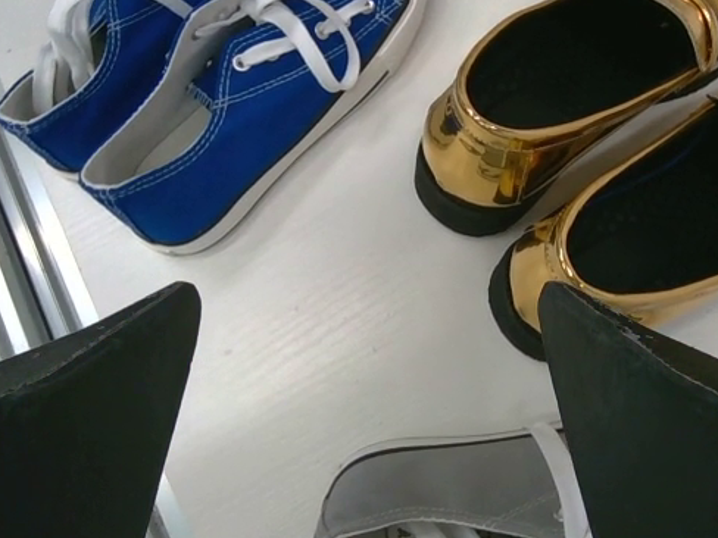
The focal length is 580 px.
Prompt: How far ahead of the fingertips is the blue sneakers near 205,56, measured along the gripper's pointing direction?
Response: about 182 millimetres

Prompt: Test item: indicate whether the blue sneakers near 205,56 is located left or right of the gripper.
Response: left

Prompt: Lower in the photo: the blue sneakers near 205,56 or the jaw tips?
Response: the jaw tips

